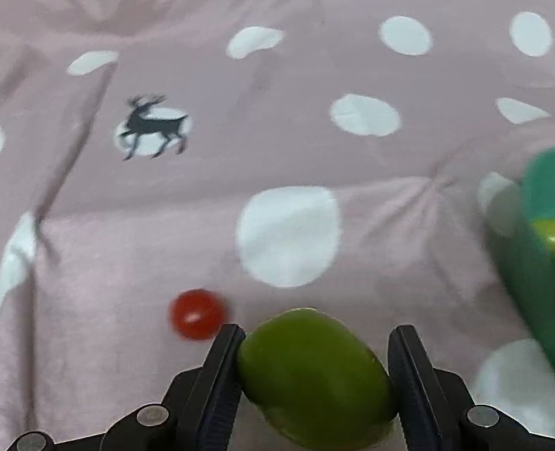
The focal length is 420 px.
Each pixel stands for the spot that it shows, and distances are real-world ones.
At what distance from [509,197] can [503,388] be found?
192 mm

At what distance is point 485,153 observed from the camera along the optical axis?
0.362 metres

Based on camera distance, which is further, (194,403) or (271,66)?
(271,66)

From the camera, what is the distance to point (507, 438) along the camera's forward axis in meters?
0.064

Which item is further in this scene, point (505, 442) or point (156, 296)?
point (156, 296)

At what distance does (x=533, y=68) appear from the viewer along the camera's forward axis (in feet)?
1.629

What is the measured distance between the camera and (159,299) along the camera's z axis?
244 millimetres

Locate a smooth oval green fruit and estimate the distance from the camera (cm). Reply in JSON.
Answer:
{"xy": [315, 390], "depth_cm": 9.1}

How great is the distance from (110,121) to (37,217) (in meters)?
0.155

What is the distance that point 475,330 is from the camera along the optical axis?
8.52 inches

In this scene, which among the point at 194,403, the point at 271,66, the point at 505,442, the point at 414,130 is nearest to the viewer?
the point at 505,442

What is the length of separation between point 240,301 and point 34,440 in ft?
0.609

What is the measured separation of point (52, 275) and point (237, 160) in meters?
0.169

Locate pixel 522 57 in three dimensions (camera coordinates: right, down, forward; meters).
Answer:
(0.346, -0.244, 0.499)

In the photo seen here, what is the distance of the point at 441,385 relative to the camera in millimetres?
86

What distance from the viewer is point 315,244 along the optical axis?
0.275 meters

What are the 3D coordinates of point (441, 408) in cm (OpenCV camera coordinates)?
(3.3, 3.8, 7.7)

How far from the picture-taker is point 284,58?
0.450m
